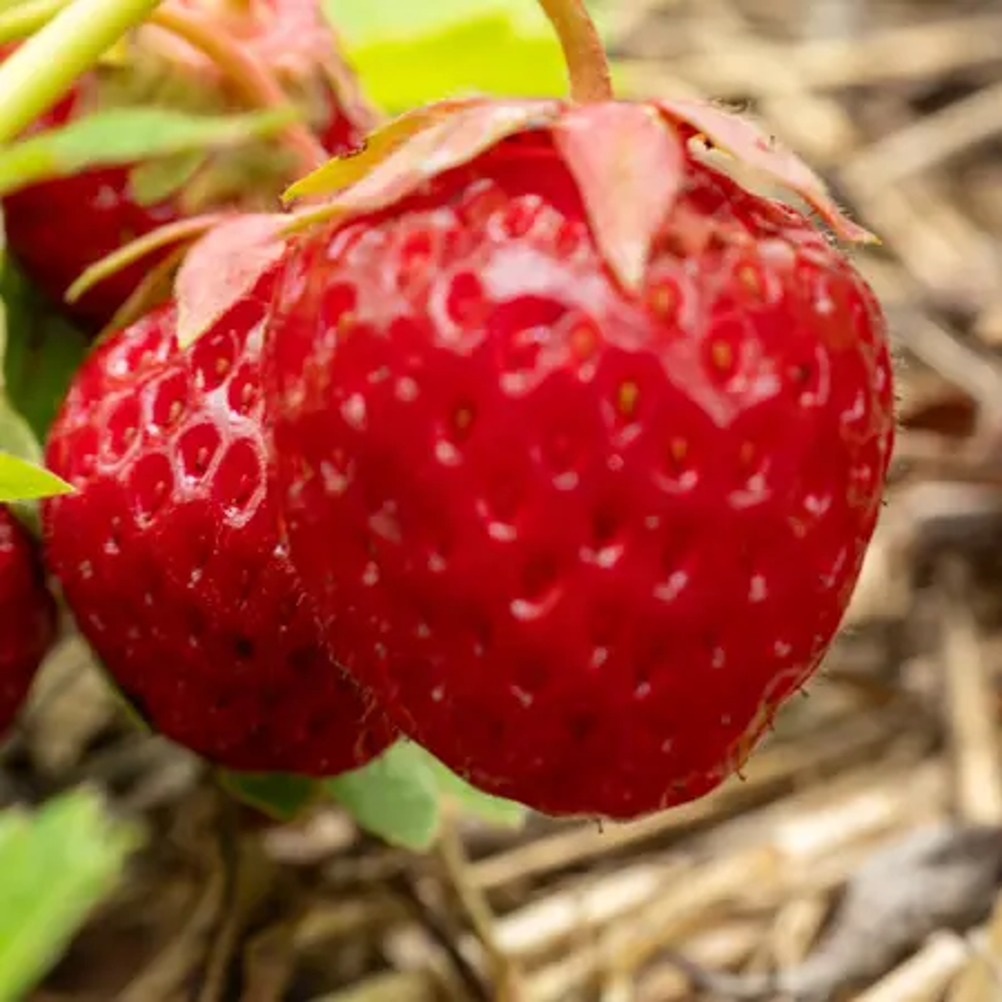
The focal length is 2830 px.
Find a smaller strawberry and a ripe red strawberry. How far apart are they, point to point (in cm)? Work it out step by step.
Smaller strawberry: at (197, 551), depth ≈ 16.6 cm
Ripe red strawberry: at (573, 441), depth ≈ 14.5 cm
Gap in the image plane ≈ 2.4 cm
Depth gap = 16.6 − 14.5 = 2.1 cm
Total distance = √(gap in the image plane² + depth gap²) = √(2.4² + 2.1²) = 3.2 cm
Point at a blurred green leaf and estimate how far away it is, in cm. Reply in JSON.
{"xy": [413, 798], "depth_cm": 18.7}
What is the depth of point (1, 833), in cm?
14.1
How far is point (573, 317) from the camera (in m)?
0.145
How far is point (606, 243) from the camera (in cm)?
14.5
